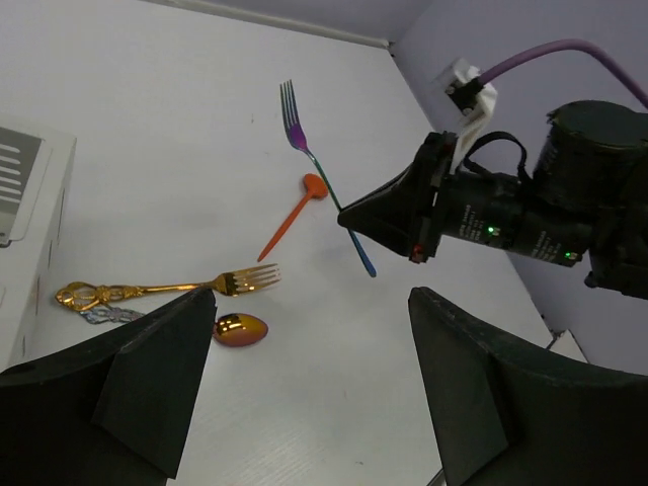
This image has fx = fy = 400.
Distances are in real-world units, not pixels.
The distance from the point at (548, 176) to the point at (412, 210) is 0.104 m.
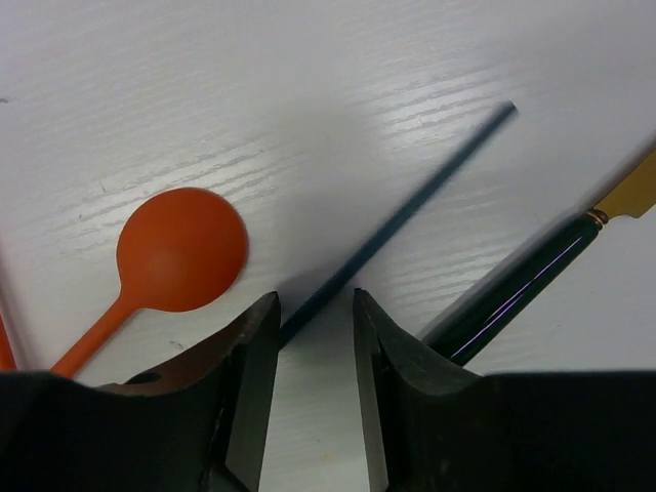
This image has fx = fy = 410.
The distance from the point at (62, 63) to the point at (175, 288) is 0.086 m.
